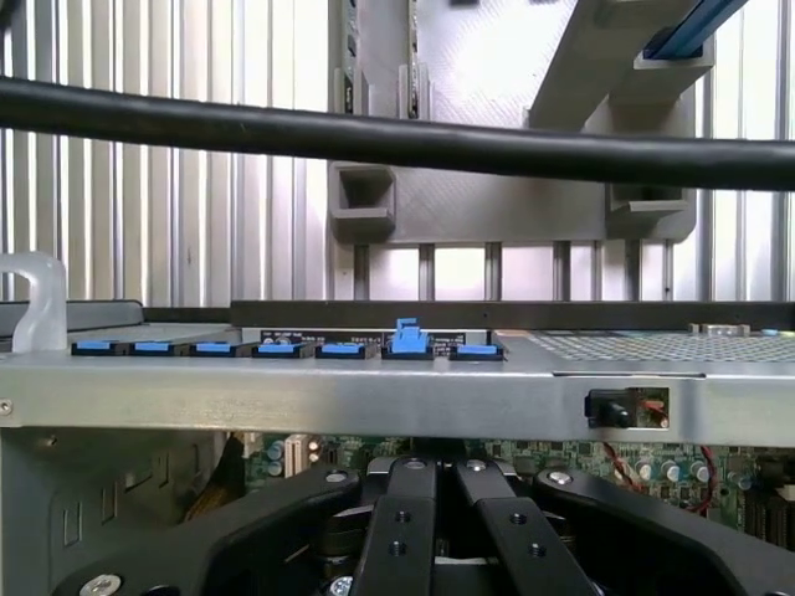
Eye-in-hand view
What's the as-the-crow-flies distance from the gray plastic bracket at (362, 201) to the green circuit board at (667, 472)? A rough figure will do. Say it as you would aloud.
Twenty-two centimetres.
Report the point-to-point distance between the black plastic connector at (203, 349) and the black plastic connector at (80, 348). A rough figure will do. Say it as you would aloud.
Four centimetres.
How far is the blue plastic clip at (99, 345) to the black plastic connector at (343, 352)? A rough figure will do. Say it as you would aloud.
Eight centimetres.
